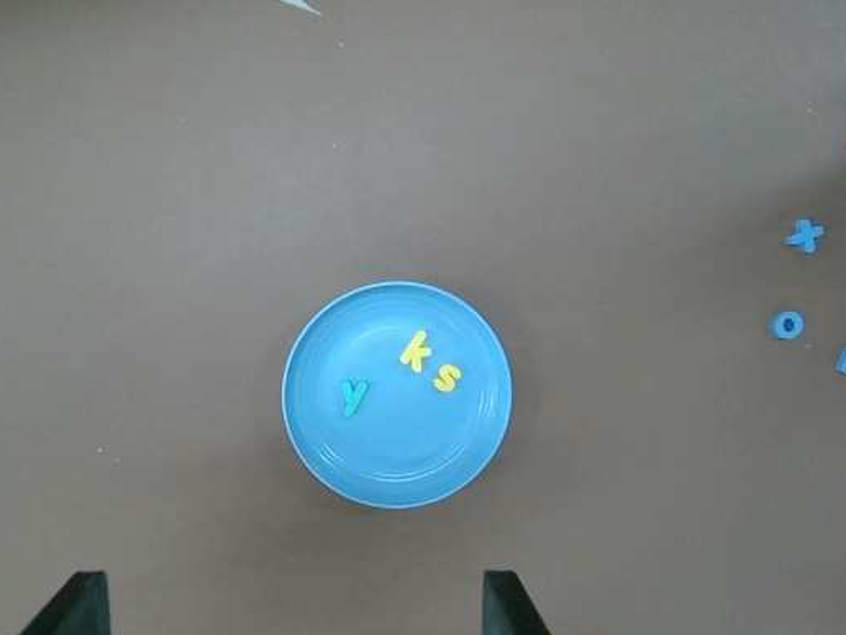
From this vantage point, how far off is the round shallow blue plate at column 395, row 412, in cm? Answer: 56.3 cm
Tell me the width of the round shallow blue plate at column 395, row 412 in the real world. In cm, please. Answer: 19.8 cm
